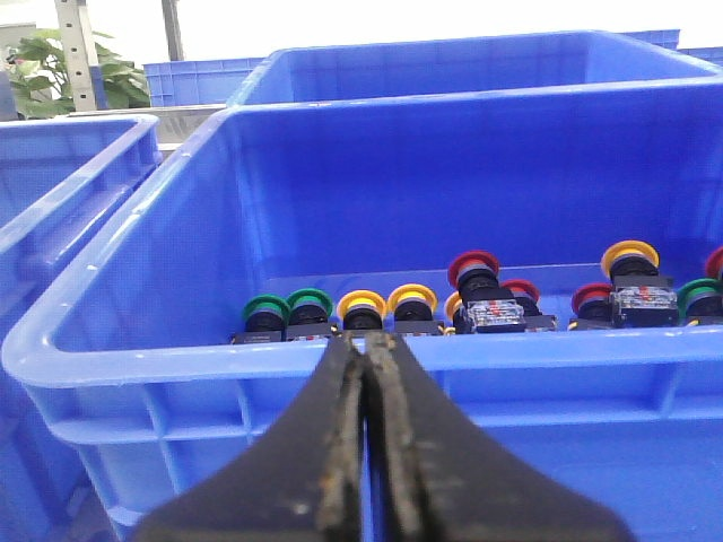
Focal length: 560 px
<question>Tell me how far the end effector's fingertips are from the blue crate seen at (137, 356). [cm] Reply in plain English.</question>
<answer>From the fingertips, the distance to the blue crate seen at (137, 356) comes to 9.0 centimeters.</answer>
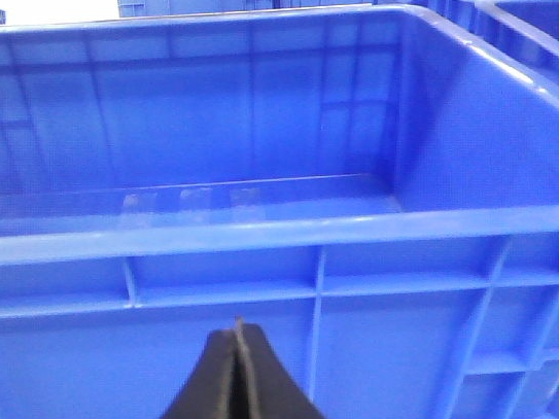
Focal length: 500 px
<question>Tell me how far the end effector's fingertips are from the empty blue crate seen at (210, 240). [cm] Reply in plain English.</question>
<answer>From the fingertips, the distance to the empty blue crate seen at (210, 240) comes to 5.5 centimeters.</answer>
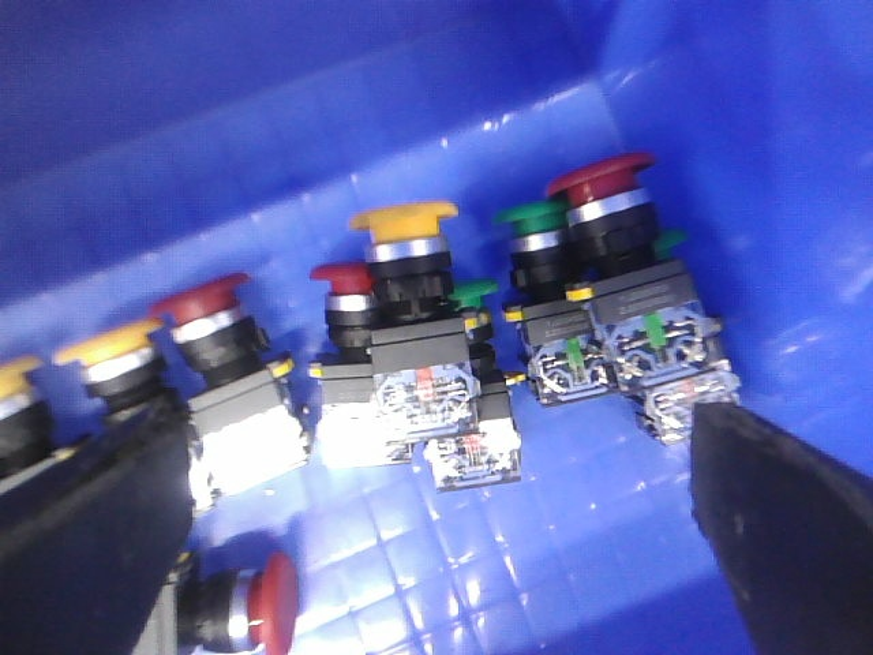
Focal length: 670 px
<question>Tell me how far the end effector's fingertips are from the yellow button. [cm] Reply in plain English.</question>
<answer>From the fingertips, the distance to the yellow button comes to 11.4 centimeters.</answer>
